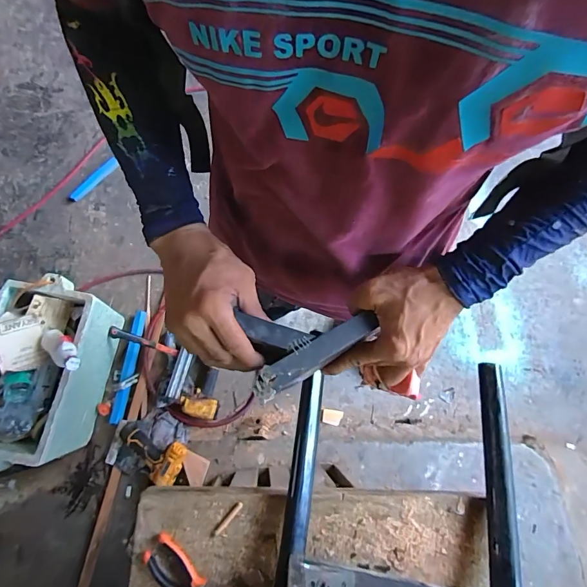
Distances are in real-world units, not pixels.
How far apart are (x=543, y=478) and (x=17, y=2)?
8.311 feet

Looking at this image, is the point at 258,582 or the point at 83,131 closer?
the point at 258,582

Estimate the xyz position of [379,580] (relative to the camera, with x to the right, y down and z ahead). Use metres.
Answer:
(0.119, 0.411, 0.577)

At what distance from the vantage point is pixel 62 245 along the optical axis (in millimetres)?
1206

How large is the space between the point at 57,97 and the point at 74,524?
144.5cm

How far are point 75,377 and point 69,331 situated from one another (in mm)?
138

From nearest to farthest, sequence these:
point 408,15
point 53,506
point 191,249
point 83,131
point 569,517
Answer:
point 408,15 < point 191,249 < point 53,506 < point 569,517 < point 83,131

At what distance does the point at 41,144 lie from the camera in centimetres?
128.4

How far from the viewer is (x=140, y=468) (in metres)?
1.09

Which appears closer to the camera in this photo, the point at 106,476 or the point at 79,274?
the point at 106,476

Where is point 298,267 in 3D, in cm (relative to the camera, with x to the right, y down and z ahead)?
(0.3, -3.3, 45.5)

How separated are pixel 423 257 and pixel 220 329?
27.3cm

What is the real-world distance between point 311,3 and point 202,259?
221 mm

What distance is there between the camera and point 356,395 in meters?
1.27

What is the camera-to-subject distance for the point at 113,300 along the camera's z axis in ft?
3.92

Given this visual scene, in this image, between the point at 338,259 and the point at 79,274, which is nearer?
the point at 338,259

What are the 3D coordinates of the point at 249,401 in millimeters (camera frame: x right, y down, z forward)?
(-147, 337, 1201)

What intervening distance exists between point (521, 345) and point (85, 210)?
63.36 inches

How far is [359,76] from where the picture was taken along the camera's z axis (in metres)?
0.20

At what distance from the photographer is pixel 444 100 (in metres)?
0.19

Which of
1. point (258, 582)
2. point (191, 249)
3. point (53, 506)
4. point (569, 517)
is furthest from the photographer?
point (569, 517)

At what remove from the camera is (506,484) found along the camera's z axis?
2.092ft

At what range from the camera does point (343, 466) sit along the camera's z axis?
1.11m
